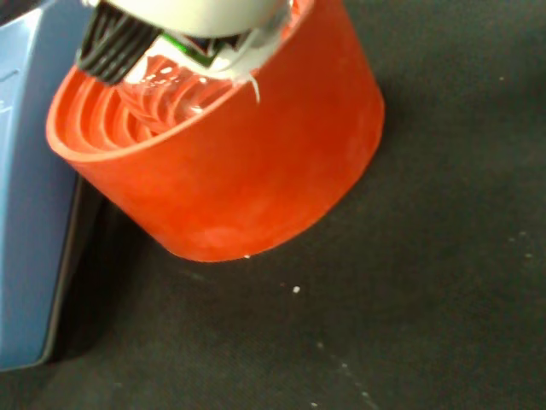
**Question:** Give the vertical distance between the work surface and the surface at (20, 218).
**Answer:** It's 1.4 in up.

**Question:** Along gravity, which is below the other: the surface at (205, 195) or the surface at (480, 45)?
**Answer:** The surface at (480, 45) is lower.

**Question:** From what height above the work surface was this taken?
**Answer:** The camera is at 4.2 in.

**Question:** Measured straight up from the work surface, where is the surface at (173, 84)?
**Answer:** It's 1.6 in up.

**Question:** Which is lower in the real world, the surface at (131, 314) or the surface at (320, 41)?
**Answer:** The surface at (131, 314) is lower.

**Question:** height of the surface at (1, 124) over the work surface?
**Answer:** Its height is 2.0 in.

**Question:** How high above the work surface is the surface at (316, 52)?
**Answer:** Its height is 1.5 in.

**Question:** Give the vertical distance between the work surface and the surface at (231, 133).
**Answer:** Its height is 1.6 in.

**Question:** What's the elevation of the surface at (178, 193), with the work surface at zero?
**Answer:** It's 1.2 in up.

